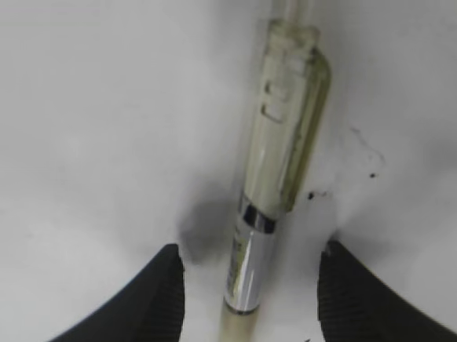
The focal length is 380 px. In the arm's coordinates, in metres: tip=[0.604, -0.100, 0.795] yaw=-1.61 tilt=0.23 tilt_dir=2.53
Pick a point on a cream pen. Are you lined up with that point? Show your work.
Cream pen: pixel (276, 173)
Going straight down, the gripper lands at: (249, 254)
Offset right in the picture ~ 0.008 m
Offset up in the picture ~ 0.034 m
Picture right, in the arm's axes = (cos(yaw), sin(yaw)) = (cos(-1.61), sin(-1.61)) = (-0.039, -0.999)
Picture up, in the arm's axes = (-sin(yaw), cos(yaw)) = (0.999, -0.039)
Move = offset right * picture right + offset up * picture up = 0.008 * (-0.039, -0.999) + 0.034 * (0.999, -0.039) = (0.034, -0.009) m
Goal = tip + move = (0.604, -0.100) + (0.034, -0.009) = (0.638, -0.109) m
Length of the move = sqrt(0.034**2 + (-0.009)**2) = 0.035 m
Lined up (within 0.02 m)? 0.035 >= 0.02, so no
